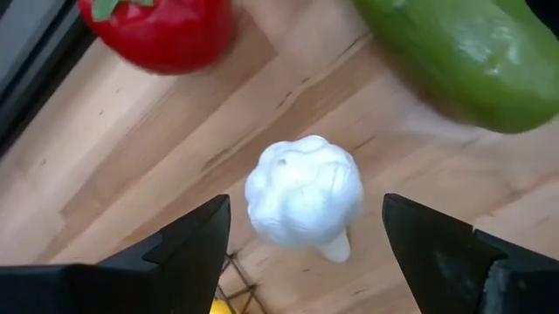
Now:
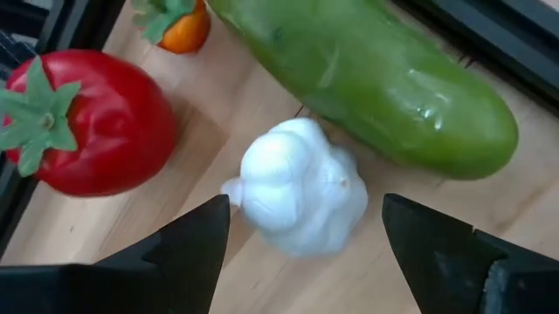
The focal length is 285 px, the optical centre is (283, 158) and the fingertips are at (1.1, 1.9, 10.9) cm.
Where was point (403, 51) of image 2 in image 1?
out of view
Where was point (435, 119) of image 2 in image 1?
[493, 62]
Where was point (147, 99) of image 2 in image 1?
out of view
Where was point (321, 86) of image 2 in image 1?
[395, 6]
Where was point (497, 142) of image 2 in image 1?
[550, 98]
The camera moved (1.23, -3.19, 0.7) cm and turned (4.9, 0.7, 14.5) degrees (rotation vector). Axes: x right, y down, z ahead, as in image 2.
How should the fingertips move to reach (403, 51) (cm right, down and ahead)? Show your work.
Same point in image 1: out of view, so can't triangulate
Depth ≈ 10.7 cm
Right of the camera = (x - centre x) · depth / focal length = (403 - 283) · 10.7 / 285 = 4.5 cm
Down from the camera = (y - centre y) · depth / focal length = (51 - 158) · 10.7 / 285 = -4.0 cm
From the fingertips = (right, down, depth) - fingertips = (4.5, -4.0, 10.7) - (1.1, 1.9, 10.9) = (3.4, -5.9, -0.2) cm
Would the fingertips close on that exact spot? no
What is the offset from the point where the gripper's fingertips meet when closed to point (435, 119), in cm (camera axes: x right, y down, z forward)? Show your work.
Same point in image 1: (493, 62)
Lens distortion: small
Corrected for the turn = (493, 62) rotated by (-4.9, -0.7, -14.5) degrees = (455, 42)
Disparity in y = 42 - 119 = -77 px
Pixels from centre = 42 - 158 = -116 px
Depth = (focal length · move down - pixels from centre · move ahead) / disparity = (285 · (-3.19) - (-116) · 0.7) / (-77) = (-909.15 - (-81.2)) / (-77) = -827.95 / (-77) = 10.8 cm
Right of the camera = (x - centre x) · depth / focal length = (435 - 283) · 10.8 / 285 = 5.8 cm
Down from the camera = (y - centre y) · depth / focal length = (119 - 158) · 10.8 / 285 = -1.5 cm
From the fingertips = (right, down, depth) - fingertips = (5.8, -1.5, 10.8) - (1.1, 1.9, 10.9) = (4.7, -3.4, -0.1) cm
Would the fingertips close on that exact spot? no
